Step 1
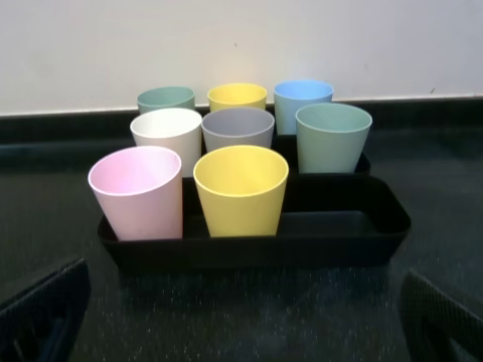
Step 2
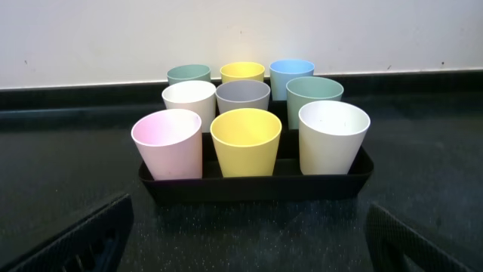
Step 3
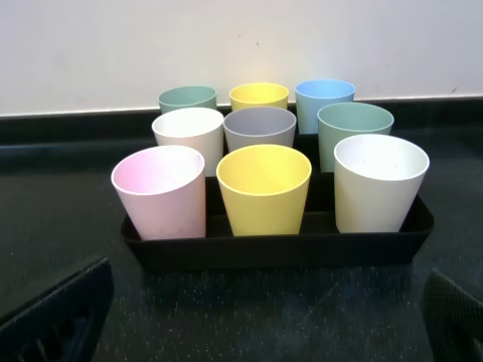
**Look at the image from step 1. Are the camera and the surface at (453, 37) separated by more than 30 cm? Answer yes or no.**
yes

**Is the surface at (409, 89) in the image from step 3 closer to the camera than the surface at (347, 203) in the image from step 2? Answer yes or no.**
no

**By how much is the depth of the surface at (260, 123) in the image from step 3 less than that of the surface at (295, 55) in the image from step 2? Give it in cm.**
9.1 cm

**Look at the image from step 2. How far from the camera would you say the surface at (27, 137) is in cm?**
43.1 cm

